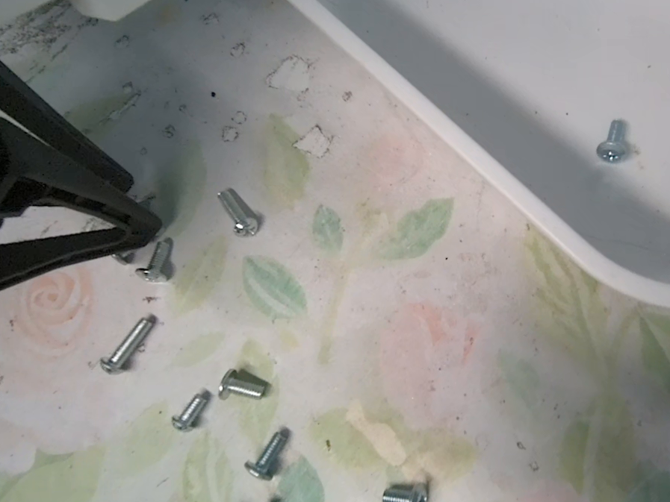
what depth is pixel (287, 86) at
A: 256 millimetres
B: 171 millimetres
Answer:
A: 256 millimetres
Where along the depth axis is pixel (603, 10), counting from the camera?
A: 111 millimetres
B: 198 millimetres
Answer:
B: 198 millimetres
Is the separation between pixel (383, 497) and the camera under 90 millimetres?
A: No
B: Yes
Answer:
A: No
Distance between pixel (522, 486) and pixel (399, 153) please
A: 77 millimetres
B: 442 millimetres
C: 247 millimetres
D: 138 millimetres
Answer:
D: 138 millimetres
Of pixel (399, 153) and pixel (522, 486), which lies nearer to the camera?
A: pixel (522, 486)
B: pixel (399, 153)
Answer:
A: pixel (522, 486)
